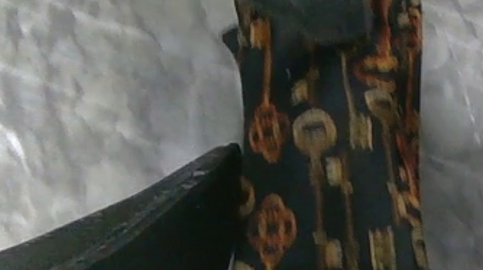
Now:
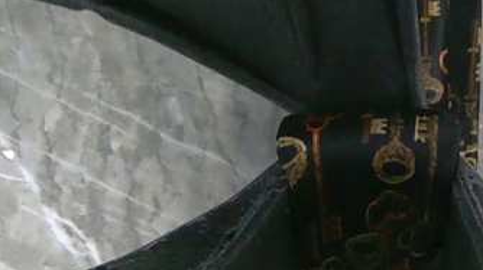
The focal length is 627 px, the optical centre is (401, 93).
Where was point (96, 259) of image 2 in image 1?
[19, 152]
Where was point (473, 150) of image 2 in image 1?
[416, 2]
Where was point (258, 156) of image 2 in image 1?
[182, 28]
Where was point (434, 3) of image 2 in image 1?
out of view
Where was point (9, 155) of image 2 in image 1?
out of view
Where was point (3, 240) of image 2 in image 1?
out of view
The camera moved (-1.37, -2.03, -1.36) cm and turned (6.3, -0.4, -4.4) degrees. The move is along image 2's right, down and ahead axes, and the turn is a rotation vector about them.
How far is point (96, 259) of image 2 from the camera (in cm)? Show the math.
In image 1: (19, 152)
Lens distortion: too large to triangulate
Depth ~ 16.5 cm
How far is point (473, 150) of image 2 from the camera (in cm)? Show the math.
In image 1: (416, 2)
Lens distortion: small
With the camera's turn undone = (416, 2) rotated by (-6.3, 0.4, 4.4) degrees = (424, 73)
Disparity in y = 73 - 150 = -77 px
Pixels from centre = 73 - 93 = -20 px
Depth = (focal length * move down - pixels from centre * move ahead) / disparity = (627 * (-2.03) - (-20) * (-1.36)) / (-77) = (-1272.81 - 27.2) / (-77) = -1300.01 / (-77) = 16.9 cm
